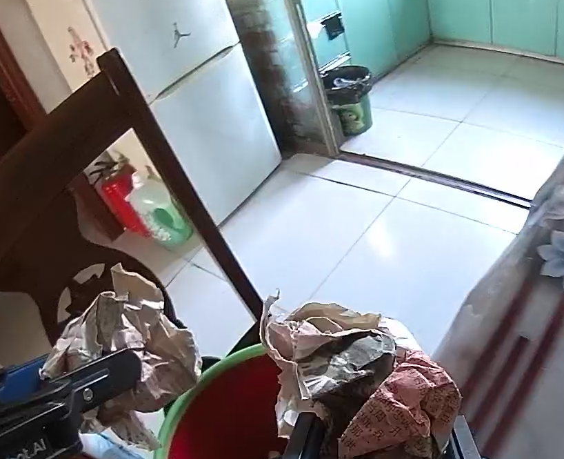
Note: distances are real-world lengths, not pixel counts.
Measure the straight-line distance from the spot at pixel (272, 125) to the spot at pixel (395, 181).
roughly 2 ft

Compared with the spot at pixel (405, 157), is the spot at pixel (555, 336) closer to the camera? True or false?
true

Say the depth of the spot at pixel (304, 152).
roughly 6 ft

Check: the spot at pixel (369, 159) nearer than 4 ft to camera? True or false?
false

Depth estimate for the spot at pixel (395, 181), please.
roughly 5 ft

Can you tell how far the spot at pixel (272, 125) is from the camera?
roughly 6 ft

